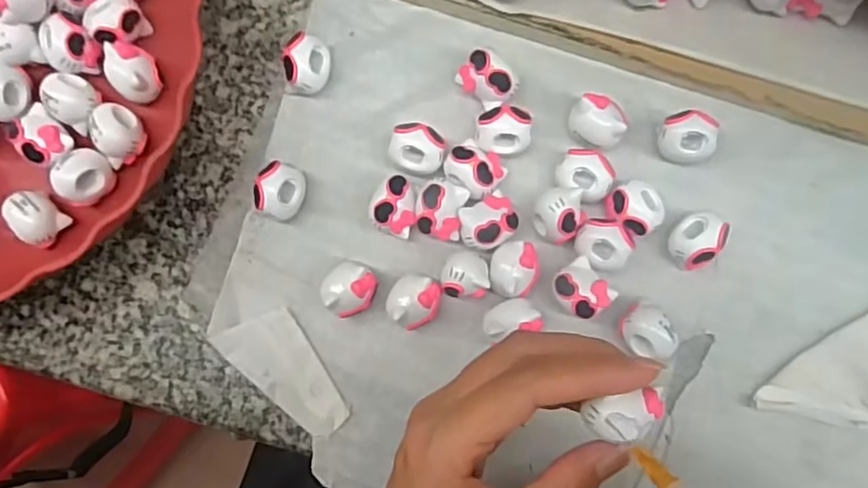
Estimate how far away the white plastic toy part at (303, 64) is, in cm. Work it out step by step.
Edges: (305, 33), (305, 95)
Physical size ~ 2.9 cm
Size in pixels = 95 - 33 = 62 px
Focal length ~ 640 px
Depth = focal length * physical size / size in pixels = 640 * 2.9 / 62 = 29.9 cm
